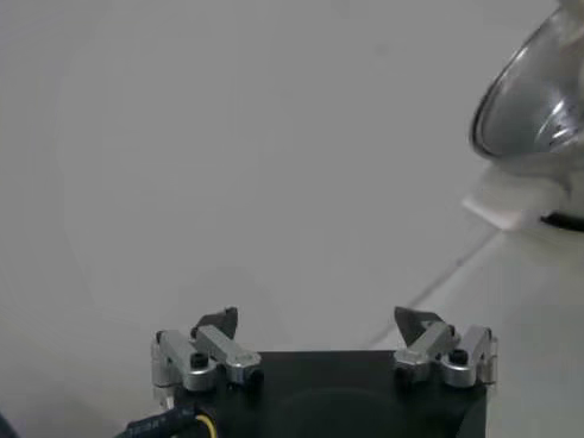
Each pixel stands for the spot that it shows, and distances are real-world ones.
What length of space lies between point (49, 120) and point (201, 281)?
33.5 centimetres

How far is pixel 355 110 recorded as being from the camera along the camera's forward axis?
0.566 meters

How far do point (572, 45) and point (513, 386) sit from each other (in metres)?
0.338

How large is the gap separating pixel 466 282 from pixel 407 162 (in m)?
0.198

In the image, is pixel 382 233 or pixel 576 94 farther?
pixel 382 233

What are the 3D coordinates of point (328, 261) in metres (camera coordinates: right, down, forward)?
(0.059, 0.068, 0.632)

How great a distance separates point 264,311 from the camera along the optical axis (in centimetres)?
66.0

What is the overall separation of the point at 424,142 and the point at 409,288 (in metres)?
0.235

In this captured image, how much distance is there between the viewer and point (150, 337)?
684 mm

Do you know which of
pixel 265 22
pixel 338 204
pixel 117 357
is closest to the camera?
pixel 265 22

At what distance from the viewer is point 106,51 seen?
1.828ft

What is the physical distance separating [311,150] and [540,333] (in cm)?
36.9

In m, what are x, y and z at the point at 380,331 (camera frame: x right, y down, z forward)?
(0.150, 0.191, 0.663)

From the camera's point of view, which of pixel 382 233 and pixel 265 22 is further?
pixel 382 233

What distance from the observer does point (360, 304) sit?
650 millimetres

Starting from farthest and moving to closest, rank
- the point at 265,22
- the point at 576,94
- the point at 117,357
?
the point at 117,357
the point at 265,22
the point at 576,94

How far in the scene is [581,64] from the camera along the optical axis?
1.185ft

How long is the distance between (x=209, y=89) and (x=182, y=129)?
0.232 ft

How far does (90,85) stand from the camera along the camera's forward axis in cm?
56.9

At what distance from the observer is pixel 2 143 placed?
1.952ft

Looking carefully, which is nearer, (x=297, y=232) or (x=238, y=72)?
(x=238, y=72)

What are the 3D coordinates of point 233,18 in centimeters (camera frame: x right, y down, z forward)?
(-8.0, -27.4, 54.0)

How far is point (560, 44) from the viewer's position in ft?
1.217
